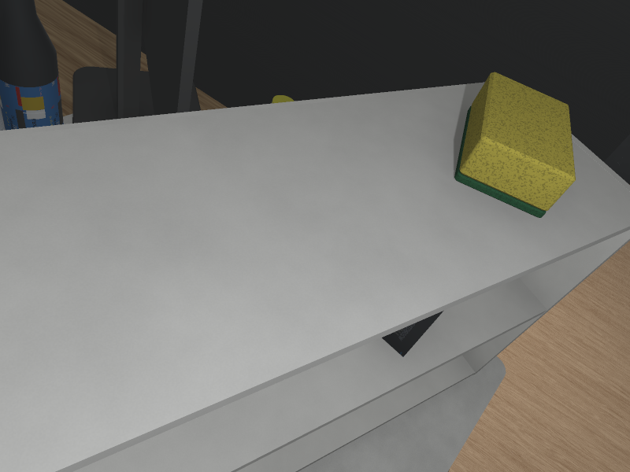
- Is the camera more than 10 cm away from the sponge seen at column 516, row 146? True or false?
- true
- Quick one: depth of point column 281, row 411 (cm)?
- 34.1 cm
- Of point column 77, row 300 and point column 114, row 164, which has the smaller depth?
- point column 77, row 300
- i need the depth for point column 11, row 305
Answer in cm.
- 19.7 cm
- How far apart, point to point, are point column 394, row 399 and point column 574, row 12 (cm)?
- 56.5 cm
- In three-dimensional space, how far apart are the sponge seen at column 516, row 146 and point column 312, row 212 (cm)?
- 13.9 cm
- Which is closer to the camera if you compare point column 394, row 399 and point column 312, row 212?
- point column 312, row 212
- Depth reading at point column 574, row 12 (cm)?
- 68.2 cm
